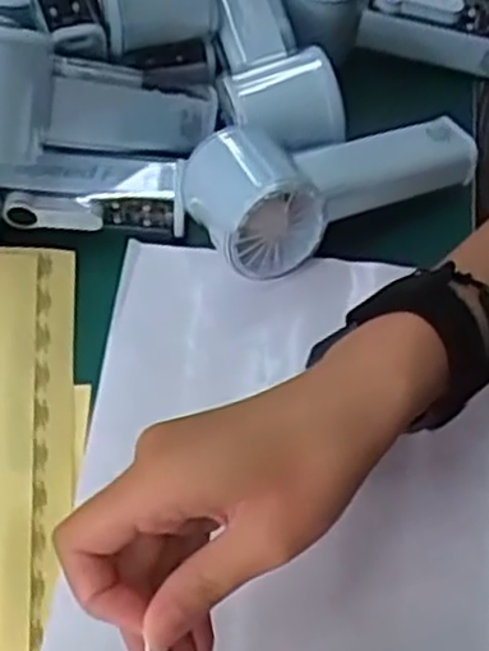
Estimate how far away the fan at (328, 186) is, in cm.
45.9
